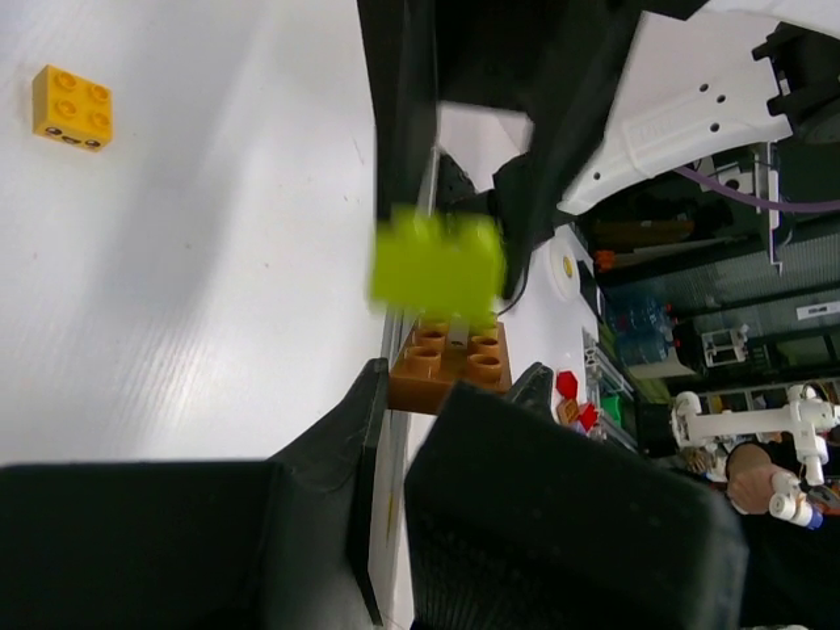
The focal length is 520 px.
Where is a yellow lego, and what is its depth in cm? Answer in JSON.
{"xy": [71, 108], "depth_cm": 26.8}
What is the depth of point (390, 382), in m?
0.132
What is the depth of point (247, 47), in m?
0.410
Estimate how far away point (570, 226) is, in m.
1.062
